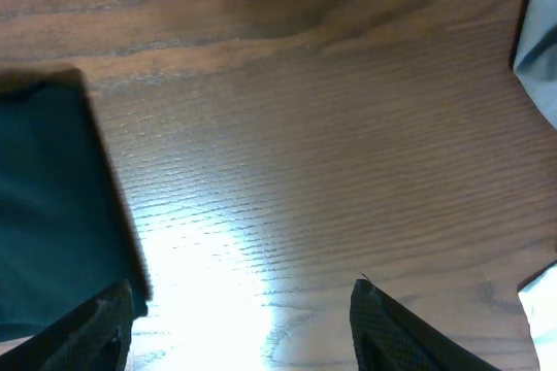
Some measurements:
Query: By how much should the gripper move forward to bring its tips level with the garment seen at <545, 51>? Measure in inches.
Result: 5.6
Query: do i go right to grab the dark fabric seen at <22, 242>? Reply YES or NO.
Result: NO
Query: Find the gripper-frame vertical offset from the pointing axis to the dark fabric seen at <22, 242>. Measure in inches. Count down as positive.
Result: 2.3
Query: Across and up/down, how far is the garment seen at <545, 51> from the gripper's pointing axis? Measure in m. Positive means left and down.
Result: [-0.180, -0.061]
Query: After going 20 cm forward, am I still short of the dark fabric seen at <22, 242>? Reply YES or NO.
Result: NO
